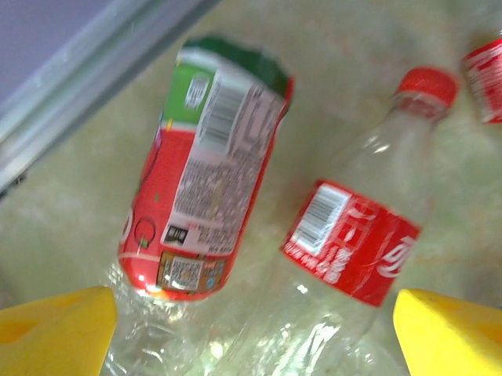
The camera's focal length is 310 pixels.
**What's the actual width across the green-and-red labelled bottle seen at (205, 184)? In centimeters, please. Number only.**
5.5

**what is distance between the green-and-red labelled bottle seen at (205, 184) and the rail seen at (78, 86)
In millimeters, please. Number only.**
123

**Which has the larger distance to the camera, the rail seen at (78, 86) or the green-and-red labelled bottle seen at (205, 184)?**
rail

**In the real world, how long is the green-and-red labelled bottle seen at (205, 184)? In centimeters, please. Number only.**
11.8

